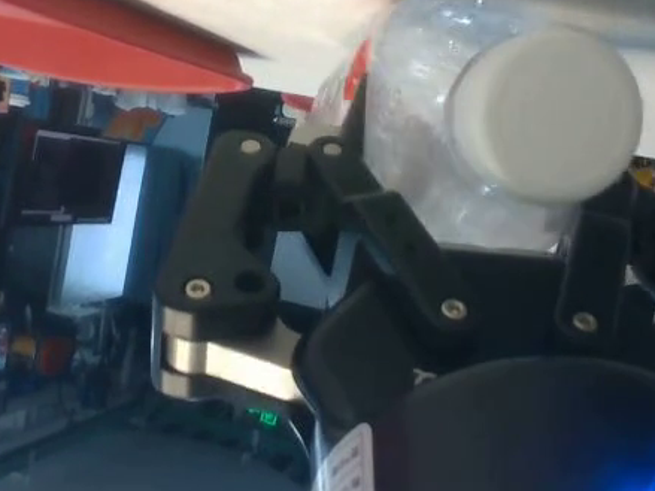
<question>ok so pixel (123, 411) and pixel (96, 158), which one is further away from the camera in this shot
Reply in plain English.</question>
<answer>Of the two, pixel (123, 411) and pixel (96, 158), the farther is pixel (123, 411).</answer>
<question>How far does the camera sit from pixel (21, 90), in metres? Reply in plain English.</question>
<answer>Pixel (21, 90) lies at roughly 2.63 m from the camera.</answer>
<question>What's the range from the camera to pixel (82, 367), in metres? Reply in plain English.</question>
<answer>The distance between the lens and pixel (82, 367) is 4.62 m.</answer>
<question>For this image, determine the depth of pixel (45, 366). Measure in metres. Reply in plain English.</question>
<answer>By my estimate, pixel (45, 366) is 4.33 m from the camera.</answer>
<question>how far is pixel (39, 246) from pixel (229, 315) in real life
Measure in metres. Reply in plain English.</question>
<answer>Between pixel (229, 315) and pixel (39, 246), the distance is 4.91 m.</answer>
